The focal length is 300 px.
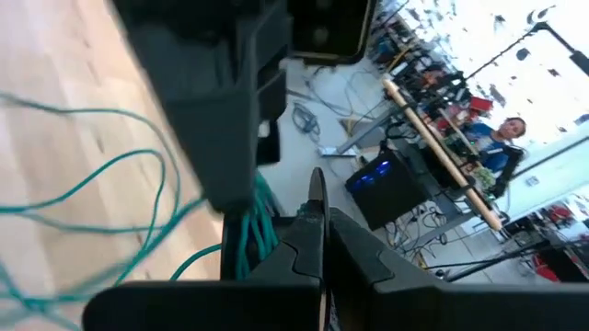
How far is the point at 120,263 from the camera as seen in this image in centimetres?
21.3

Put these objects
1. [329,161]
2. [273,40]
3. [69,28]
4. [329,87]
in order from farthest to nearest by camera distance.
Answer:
[329,87] → [329,161] → [69,28] → [273,40]

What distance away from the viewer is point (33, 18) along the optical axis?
0.281 metres

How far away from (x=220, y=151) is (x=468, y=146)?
2.252 metres

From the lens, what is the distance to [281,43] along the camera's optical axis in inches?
5.89

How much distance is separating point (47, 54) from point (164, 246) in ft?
0.680

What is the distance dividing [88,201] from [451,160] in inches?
79.59

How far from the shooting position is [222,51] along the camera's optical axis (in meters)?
0.100

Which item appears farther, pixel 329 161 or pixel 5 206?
pixel 329 161

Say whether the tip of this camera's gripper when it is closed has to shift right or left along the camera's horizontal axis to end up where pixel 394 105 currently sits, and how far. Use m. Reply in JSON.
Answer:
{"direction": "right", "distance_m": 0.699}

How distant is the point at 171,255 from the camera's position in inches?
9.61

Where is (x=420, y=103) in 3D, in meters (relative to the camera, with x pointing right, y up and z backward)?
(0.935, 0.481, -2.229)

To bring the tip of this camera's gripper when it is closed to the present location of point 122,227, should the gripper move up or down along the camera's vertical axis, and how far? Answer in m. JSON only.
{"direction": "down", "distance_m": 0.028}

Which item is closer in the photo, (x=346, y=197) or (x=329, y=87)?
(x=346, y=197)

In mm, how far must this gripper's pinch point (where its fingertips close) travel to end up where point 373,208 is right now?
2320

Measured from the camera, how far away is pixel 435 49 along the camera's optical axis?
186.02 inches

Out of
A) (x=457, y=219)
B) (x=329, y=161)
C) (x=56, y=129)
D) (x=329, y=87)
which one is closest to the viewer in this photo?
(x=56, y=129)

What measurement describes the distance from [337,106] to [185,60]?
353.3cm

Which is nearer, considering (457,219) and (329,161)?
(457,219)

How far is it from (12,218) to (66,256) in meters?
0.039

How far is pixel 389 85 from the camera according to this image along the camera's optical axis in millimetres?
2114

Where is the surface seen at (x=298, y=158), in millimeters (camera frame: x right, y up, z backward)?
(20, 63, -2157)

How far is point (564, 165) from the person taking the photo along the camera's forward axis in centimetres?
351.5

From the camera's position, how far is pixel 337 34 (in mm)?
164

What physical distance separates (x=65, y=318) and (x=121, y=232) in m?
0.065

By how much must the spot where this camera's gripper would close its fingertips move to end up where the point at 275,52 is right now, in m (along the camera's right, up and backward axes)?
(-0.021, 0.075, -0.037)

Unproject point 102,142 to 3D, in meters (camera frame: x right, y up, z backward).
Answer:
(-0.168, 0.021, -0.257)
